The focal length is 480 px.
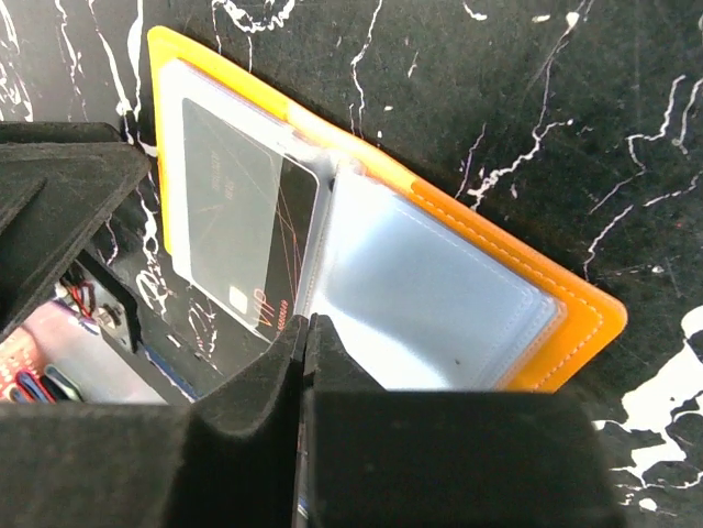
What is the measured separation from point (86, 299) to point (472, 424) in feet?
1.31

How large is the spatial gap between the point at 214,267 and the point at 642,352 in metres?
0.14

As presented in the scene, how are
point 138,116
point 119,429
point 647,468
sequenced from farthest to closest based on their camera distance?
point 138,116
point 647,468
point 119,429

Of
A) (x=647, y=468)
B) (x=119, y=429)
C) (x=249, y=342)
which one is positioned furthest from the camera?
(x=249, y=342)

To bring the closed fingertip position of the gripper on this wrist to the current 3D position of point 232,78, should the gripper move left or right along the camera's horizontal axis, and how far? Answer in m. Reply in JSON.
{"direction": "left", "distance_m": 0.022}

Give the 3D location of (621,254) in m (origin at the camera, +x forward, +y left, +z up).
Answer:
(0.104, -0.058, 0.002)

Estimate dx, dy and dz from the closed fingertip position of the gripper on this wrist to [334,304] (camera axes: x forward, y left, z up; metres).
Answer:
(0.003, -0.008, 0.006)

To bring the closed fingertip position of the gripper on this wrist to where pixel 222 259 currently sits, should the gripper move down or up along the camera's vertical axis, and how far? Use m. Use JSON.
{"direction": "up", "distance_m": 0.021}

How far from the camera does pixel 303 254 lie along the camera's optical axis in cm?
14.9

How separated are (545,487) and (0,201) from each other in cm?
17.7

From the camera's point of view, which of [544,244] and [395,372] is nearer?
[544,244]

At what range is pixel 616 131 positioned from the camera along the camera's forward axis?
92 mm

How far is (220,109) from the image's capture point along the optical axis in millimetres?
141

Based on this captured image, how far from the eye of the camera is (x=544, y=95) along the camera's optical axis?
3.80 inches

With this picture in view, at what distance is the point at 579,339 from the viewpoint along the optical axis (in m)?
0.11

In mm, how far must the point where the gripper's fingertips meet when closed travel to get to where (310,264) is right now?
19

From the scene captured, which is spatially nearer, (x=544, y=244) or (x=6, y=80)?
(x=544, y=244)

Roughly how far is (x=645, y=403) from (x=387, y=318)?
68mm

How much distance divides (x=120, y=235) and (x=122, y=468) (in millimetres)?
265

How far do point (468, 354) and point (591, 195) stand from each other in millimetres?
51

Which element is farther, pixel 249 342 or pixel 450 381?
pixel 249 342

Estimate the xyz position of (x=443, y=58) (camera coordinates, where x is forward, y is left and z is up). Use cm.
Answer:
(10.5, -2.0, 4.5)

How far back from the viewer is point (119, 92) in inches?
7.46

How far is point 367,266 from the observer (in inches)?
5.37

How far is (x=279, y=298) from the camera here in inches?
6.67

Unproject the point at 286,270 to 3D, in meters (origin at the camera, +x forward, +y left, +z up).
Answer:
(0.158, 0.022, -0.002)

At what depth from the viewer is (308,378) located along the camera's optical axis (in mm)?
91
